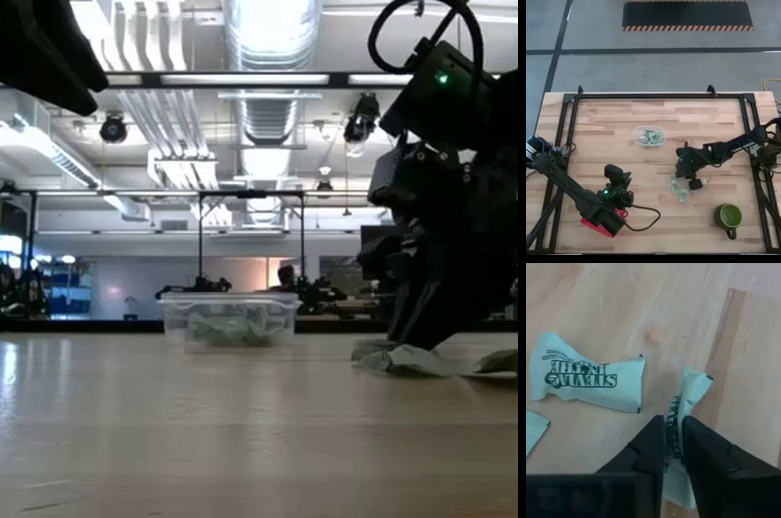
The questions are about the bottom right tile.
(1) checking depth order, the point at 693,287 or the point at 760,422 nearer the camera?
Solution: the point at 760,422
(2) So how far is the packet at 684,401 from the point at 595,294? Report lengths in m.
Solution: about 0.081 m
(3) From the camera's viewpoint, is the packet at 684,401 closer in than the point at 704,305?
Solution: yes
(4) Is the camera closer to the point at 595,294 than to the point at 721,419?
Solution: no
(5) What's the camera's distance to the point at 630,352? Report lengths in m.
Solution: about 0.122 m
(6) Measure the point at 693,287 to the point at 719,386, straight line. Report lengths in m.
Solution: about 0.061 m
